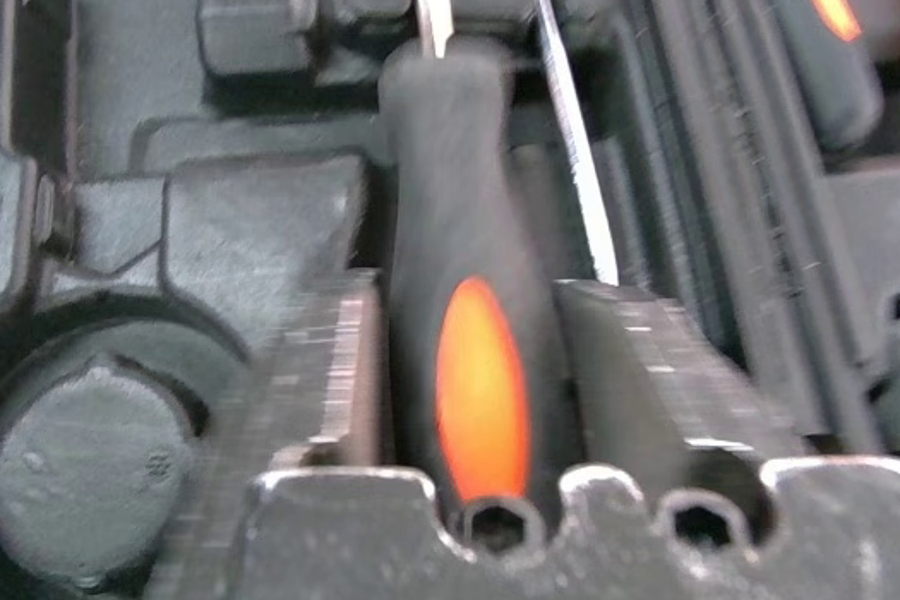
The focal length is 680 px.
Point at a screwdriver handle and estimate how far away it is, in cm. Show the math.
Pixel: (477, 348)
Edges: (390, 283), (540, 271)
Apparent size = √((540 − 390)² + (283 − 271)²) = 150 px
True size ≈ 2.0 cm
Distance from the camera = focal length × true size ÷ apparent size = 680 × 2.0 ÷ 150 = 9.1 cm
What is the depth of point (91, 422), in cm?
10.6
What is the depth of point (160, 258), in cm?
11.2
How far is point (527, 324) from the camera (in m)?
0.087
